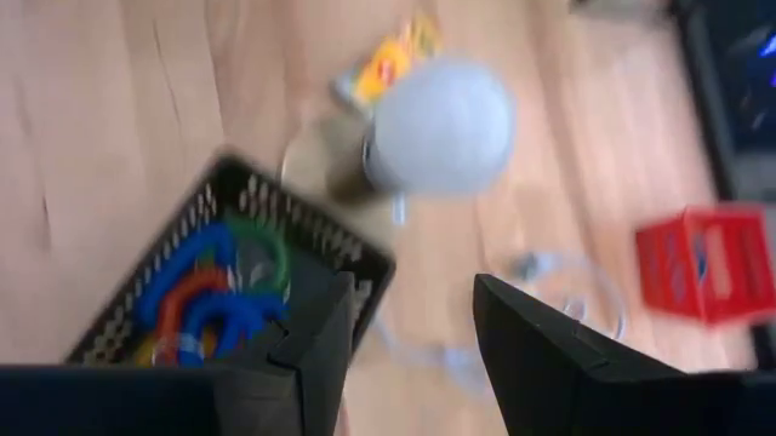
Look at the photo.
Q: gripper pushed 15 cm where it points... still short of the black basket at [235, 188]?
A: nope
Q: How far is the black basket laterally from where the fingertips are? No need to be exact.
A: left by 9 cm
